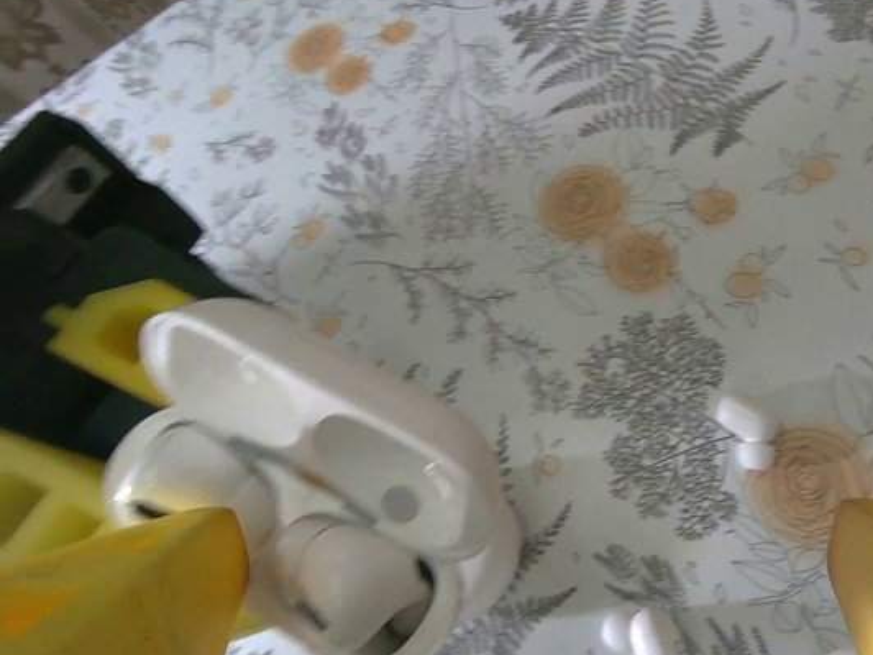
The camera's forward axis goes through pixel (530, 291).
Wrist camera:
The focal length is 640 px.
**In centimeters, what is the displacement from the camera's optical center to the white earbud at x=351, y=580? Use the axes x right, y down, z forward.**
[-2.4, 3.9, 8.5]

